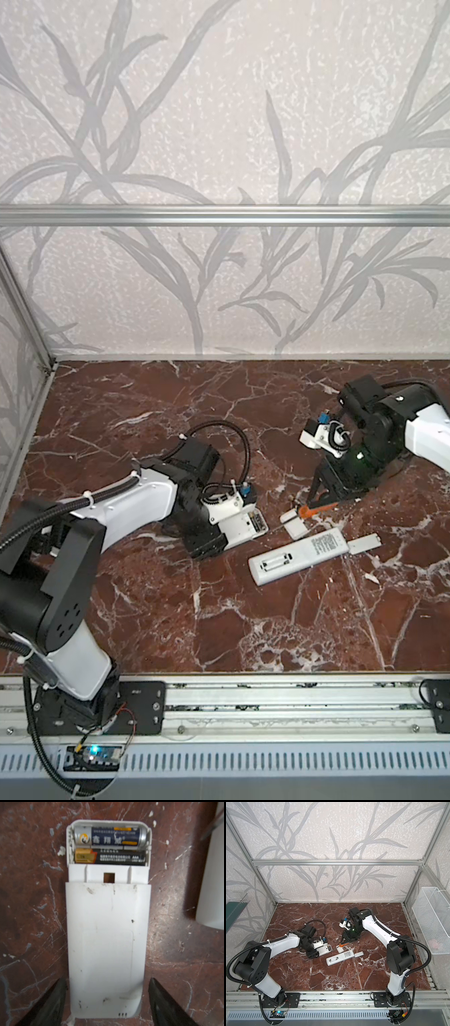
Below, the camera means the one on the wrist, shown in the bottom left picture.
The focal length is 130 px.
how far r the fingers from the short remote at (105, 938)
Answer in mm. 39 mm.
